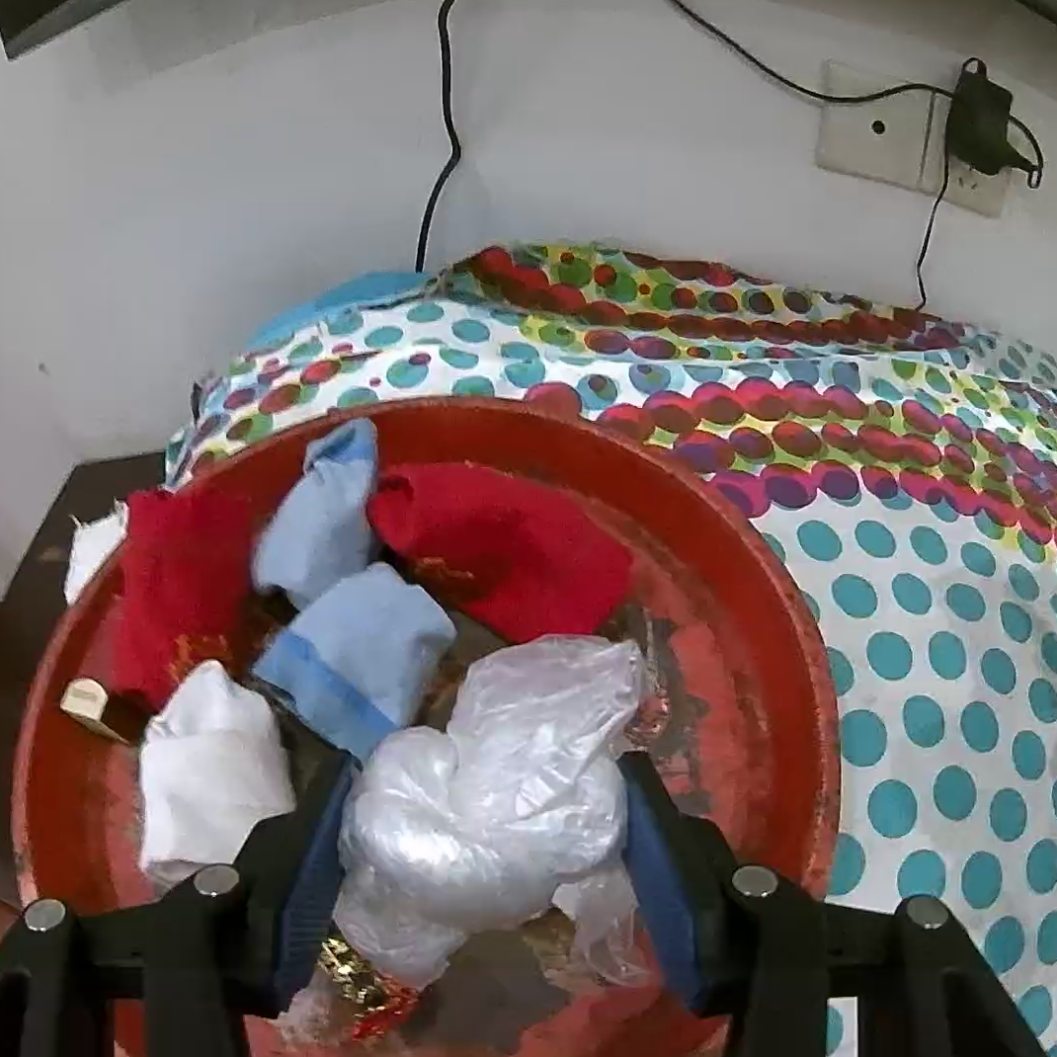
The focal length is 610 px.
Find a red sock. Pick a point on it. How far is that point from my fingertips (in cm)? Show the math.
Where the fingertips would meet: at (483, 758), depth ≈ 13.1 cm
Red sock: at (503, 548), depth ≈ 22.6 cm
Ahead = object depth − fingertip depth = 22.6 − 13.1 = 9.5 cm
Right of the fingertips ≈ 0.7 cm
Down from the fingertips ≈ -5.4 cm
Distance = √(ahead² + right² + down²) = √(9.5² + 0.7² + (-5.4)²) = 10.9 cm
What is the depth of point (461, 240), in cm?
38.8
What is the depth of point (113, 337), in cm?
46.8
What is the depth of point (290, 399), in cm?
32.6
